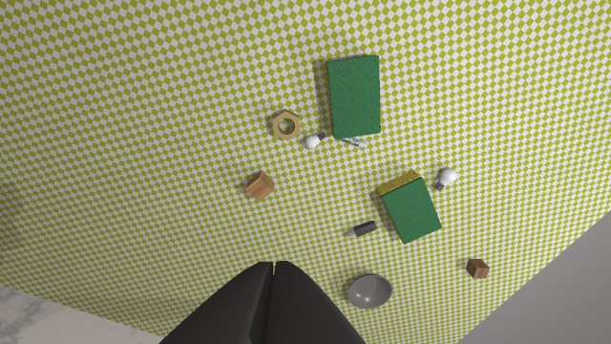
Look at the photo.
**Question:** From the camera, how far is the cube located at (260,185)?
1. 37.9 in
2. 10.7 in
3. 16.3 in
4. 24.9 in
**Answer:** 3. 16.3 in

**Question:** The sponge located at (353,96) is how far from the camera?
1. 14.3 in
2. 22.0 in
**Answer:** 1. 14.3 in

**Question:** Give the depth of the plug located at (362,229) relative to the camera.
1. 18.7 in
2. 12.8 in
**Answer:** 1. 18.7 in

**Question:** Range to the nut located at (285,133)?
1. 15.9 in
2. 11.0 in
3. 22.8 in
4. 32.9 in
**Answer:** 1. 15.9 in

